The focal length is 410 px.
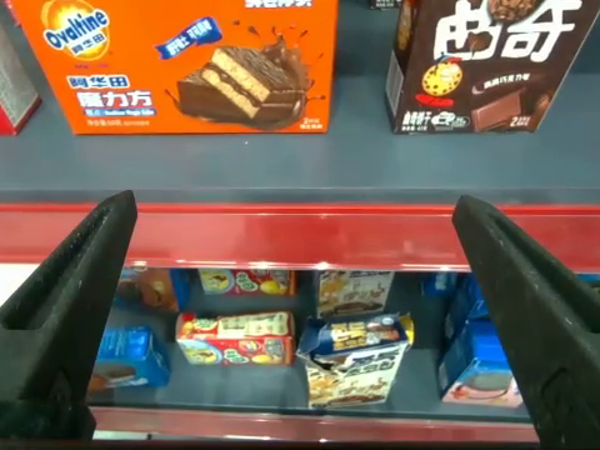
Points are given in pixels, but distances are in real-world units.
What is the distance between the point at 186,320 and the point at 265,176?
1.048ft

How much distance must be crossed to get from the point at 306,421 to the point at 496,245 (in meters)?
0.472

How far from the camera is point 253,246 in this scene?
0.236 m

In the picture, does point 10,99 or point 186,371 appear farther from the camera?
point 186,371

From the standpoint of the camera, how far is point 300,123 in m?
0.262

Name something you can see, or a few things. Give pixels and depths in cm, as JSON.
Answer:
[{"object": "orange box", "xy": [190, 63], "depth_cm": 22.8}]

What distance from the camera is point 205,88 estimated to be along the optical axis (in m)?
0.241

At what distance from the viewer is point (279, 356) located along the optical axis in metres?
0.528

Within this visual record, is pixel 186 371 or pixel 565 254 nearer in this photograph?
pixel 565 254

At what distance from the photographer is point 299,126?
0.866ft

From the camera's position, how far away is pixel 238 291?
0.599 metres

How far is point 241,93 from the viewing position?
244 millimetres

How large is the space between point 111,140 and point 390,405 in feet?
1.517

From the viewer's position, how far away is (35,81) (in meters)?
0.297

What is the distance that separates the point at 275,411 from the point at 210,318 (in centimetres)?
14.5

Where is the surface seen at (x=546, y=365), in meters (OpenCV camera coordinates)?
(0.049, 0.028, 0.087)

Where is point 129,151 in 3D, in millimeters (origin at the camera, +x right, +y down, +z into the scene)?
(-108, -47, 253)

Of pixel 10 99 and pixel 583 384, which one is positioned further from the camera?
pixel 10 99
